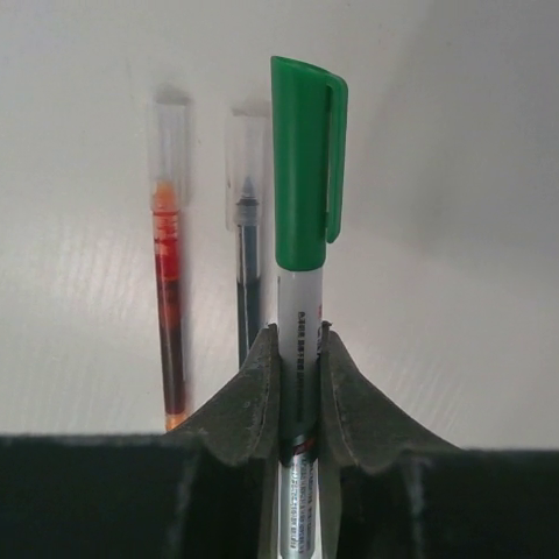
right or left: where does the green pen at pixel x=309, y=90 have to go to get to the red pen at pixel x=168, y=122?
left

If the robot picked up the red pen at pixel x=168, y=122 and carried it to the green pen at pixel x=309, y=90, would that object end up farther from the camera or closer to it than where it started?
closer

